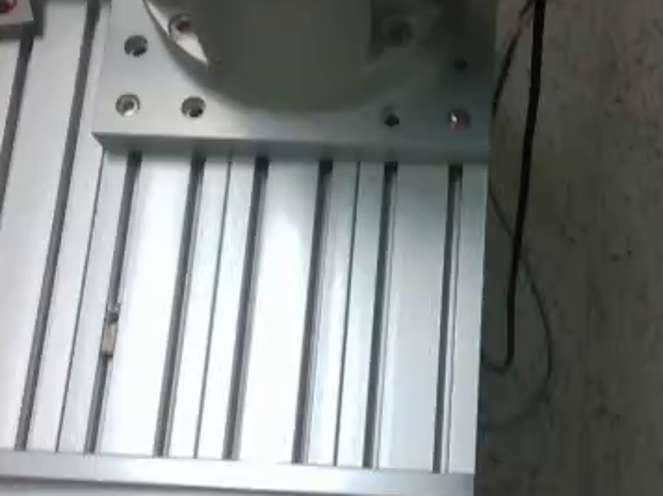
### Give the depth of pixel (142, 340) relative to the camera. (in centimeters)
47.9 cm.

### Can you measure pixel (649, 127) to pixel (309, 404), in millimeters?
906 mm.

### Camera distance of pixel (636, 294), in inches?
47.7 in.

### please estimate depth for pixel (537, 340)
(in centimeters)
120.7 cm.

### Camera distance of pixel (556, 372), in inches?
47.1 in.

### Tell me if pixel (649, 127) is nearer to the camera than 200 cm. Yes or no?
Yes.

